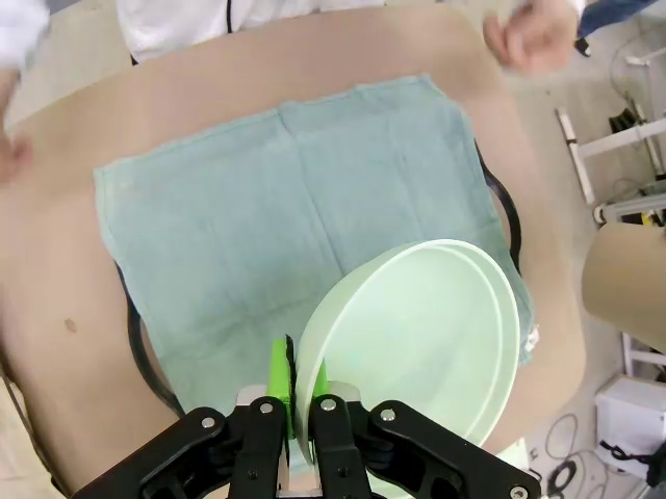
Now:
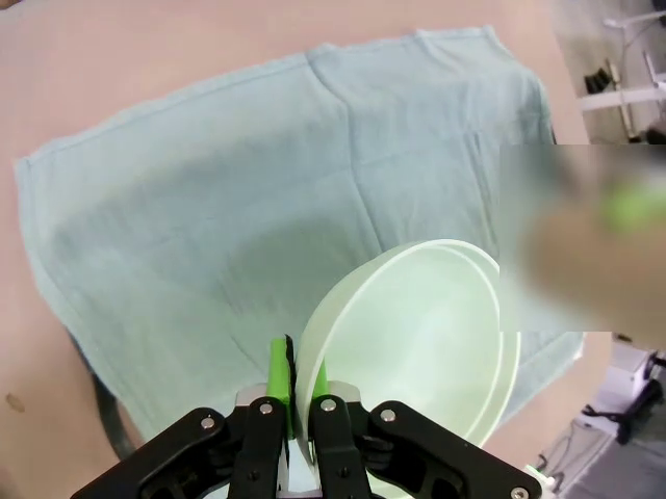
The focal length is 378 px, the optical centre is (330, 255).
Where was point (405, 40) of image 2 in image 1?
[349, 93]
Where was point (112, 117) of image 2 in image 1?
[155, 148]
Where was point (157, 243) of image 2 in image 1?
[177, 222]
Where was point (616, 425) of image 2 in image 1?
[646, 467]
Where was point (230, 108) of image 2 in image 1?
[226, 144]
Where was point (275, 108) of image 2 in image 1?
[253, 143]
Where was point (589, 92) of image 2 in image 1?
[613, 132]
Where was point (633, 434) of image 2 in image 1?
[661, 475]
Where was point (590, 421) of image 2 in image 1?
[621, 465]
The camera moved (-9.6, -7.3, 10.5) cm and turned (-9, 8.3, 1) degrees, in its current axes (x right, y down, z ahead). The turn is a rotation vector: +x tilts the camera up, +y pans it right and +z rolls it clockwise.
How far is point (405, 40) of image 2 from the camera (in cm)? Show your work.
Same point in image 1: (349, 93)
Lens distortion: too large to triangulate
Depth ≈ 25.5 cm
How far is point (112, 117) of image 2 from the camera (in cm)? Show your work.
Same point in image 1: (155, 148)
Lens distortion: too large to triangulate
Depth ≈ 19.0 cm
